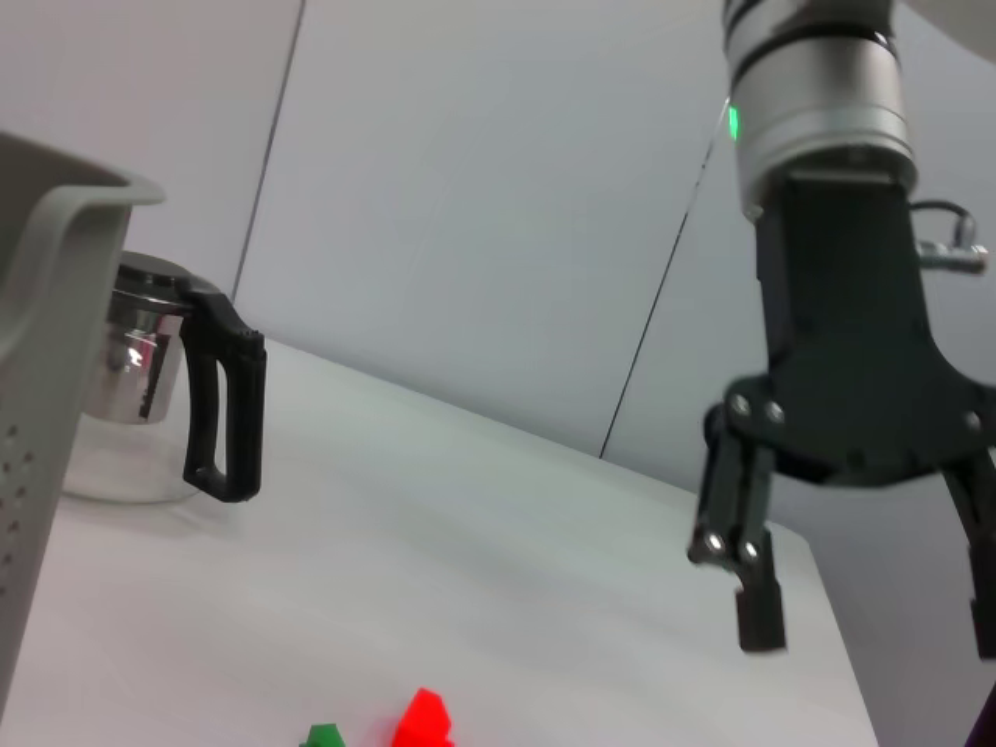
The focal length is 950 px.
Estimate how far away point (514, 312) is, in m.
0.877
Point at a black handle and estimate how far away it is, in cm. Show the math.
Pixel: (215, 338)
Endpoints: (223, 294), (223, 501)
Size in the image = 501 - 294 = 207 px
True size ≈ 10.7 cm
Distance from the camera = focal length · true size / size in the image = 950 · 10.7 / 207 = 49.1 cm
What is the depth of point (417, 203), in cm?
86.7
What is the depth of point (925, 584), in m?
0.812
